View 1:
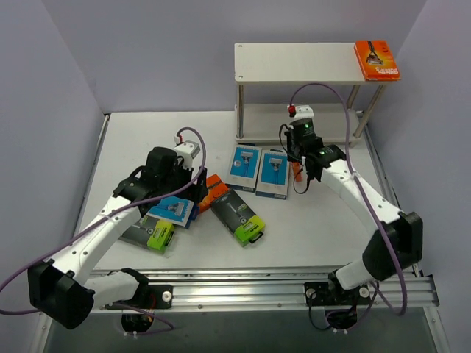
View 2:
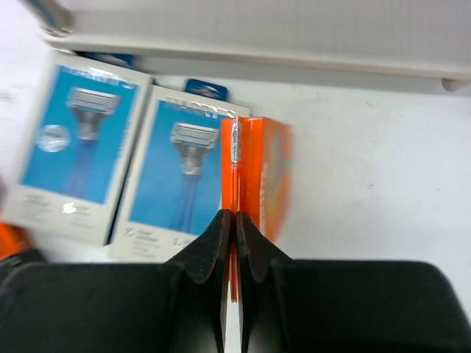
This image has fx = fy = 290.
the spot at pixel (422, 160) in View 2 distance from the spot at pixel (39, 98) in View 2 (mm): 451
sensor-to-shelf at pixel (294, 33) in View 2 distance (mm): 297
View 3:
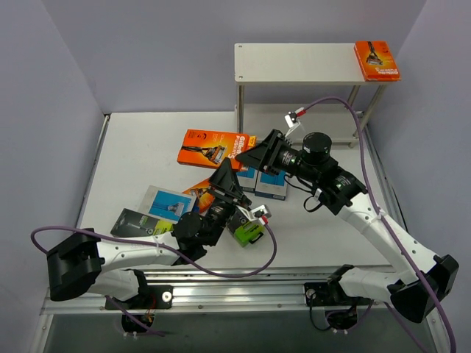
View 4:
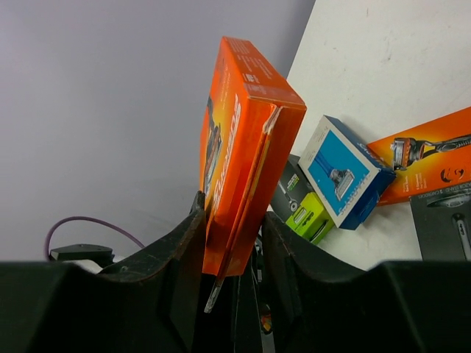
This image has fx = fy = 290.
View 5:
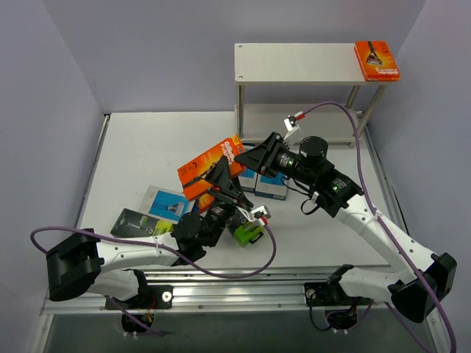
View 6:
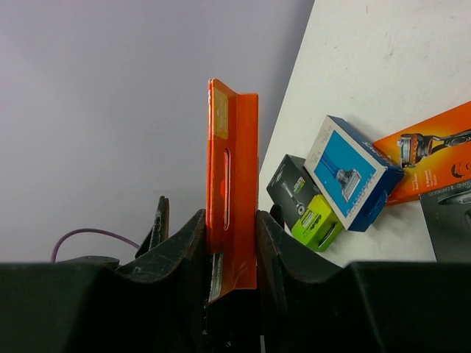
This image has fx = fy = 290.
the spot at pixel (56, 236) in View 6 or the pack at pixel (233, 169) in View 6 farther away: spot at pixel (56, 236) in View 6
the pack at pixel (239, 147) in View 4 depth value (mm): 110
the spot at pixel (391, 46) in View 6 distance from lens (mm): 493
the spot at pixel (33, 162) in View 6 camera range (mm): 635
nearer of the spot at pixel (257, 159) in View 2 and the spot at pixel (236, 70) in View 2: spot at pixel (257, 159) in View 2
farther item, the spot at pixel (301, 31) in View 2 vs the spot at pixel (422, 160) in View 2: spot at pixel (422, 160) in View 2
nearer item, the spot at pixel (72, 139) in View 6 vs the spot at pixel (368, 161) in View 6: spot at pixel (368, 161) in View 6
